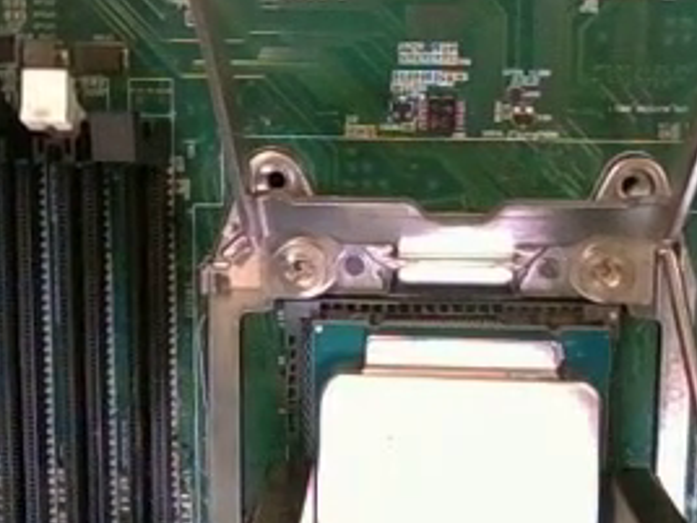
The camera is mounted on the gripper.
What's the distance to the open socket seen at (459, 264) from the camera position?
Depth: 15.3 cm.
Can you tell how far the green motherboard seen at (407, 76) is from the camera?
15.6 cm, roughly.
So how far away from us is the cpu seen at (459, 493) in this picture?
Around 15.3 cm.
Say how far the green motherboard seen at (407, 76) is from the open socket seen at (459, 264).
The distance is about 3.0 cm.
